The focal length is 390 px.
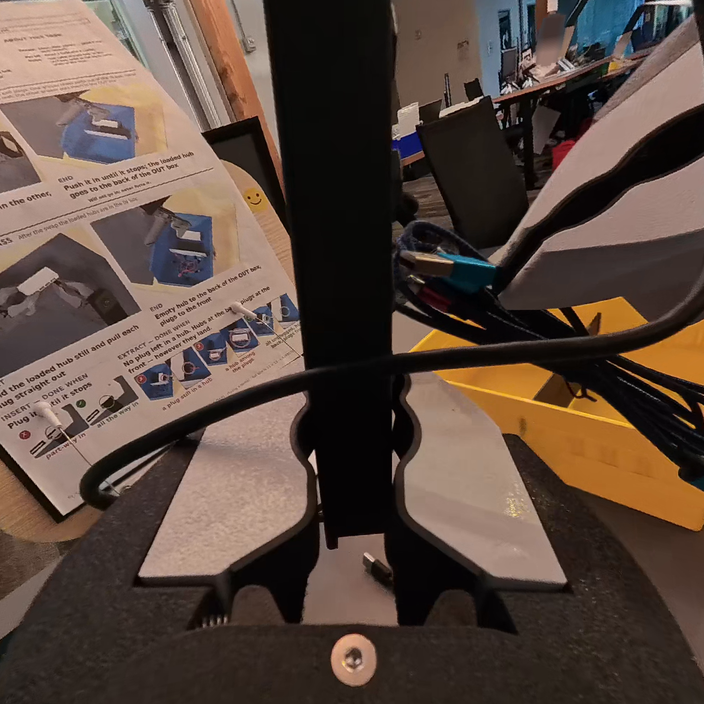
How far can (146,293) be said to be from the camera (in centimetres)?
35.2

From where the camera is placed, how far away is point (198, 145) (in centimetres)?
40.4

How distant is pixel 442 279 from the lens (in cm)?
13.7

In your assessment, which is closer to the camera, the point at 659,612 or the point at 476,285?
the point at 659,612

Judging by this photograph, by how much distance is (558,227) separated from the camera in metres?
0.124

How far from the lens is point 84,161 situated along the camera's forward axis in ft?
1.159

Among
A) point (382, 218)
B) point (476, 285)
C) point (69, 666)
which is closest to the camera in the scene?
point (69, 666)

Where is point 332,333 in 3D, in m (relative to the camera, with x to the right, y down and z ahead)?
(-0.004, -0.004, 0.089)

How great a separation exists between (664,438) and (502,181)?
5.122ft

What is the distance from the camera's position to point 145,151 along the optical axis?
37.9 cm

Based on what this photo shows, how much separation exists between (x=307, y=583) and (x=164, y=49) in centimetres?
453.1

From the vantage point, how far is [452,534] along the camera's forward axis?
0.218ft

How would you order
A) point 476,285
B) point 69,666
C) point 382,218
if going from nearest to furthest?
point 69,666 → point 382,218 → point 476,285

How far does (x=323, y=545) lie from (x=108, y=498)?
310 millimetres

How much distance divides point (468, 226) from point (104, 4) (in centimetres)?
386.4

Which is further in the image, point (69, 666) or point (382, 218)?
point (382, 218)

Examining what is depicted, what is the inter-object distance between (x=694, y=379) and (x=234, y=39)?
10.407 feet

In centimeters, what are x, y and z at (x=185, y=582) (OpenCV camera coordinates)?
(-2.6, 3.7, 5.9)

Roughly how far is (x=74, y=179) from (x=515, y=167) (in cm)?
155.8

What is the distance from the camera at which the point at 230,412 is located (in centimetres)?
8.8

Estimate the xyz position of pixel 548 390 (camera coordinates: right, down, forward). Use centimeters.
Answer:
(19.0, 3.9, 36.9)

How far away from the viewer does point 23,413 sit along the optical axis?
0.965 ft
